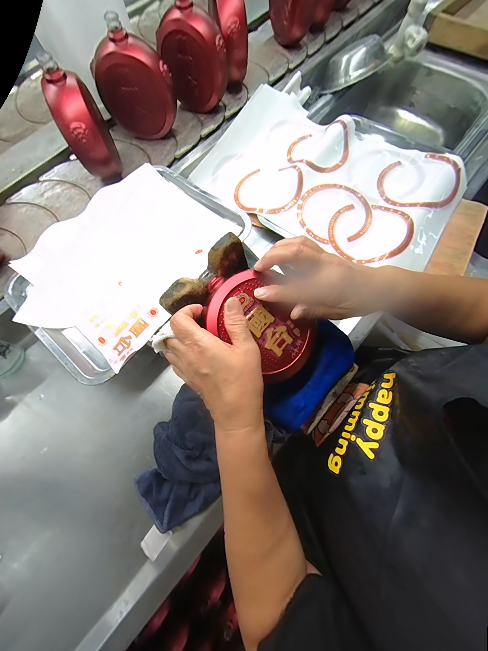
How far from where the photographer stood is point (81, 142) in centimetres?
35.8

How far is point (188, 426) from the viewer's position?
0.956 feet

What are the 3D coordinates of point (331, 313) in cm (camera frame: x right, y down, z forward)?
(9.7, -1.3, 24.0)

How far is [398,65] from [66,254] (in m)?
0.950

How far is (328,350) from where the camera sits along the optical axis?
294mm

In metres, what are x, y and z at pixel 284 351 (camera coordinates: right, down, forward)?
(0.046, 0.030, 0.250)

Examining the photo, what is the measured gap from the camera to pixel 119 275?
1.177 feet

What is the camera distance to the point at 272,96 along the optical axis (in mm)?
495

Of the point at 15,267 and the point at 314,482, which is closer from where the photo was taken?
the point at 314,482

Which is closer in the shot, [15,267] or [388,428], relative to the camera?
[388,428]

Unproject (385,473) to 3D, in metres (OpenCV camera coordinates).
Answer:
(0.129, 0.135, 0.199)

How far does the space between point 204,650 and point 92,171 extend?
4.016 ft

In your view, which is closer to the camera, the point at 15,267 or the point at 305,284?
the point at 305,284

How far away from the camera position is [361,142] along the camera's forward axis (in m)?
0.483

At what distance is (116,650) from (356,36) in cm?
126.4

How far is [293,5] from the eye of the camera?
499mm

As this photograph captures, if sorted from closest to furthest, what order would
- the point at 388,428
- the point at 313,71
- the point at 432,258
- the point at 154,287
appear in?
the point at 388,428 → the point at 154,287 → the point at 432,258 → the point at 313,71

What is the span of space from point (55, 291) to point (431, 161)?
72.3 centimetres

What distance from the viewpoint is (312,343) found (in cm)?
28.8

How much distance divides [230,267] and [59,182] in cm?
46.1

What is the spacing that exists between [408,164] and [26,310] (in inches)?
28.57

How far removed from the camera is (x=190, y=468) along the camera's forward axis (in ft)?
0.878

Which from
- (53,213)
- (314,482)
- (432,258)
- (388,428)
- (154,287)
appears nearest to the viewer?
(388,428)
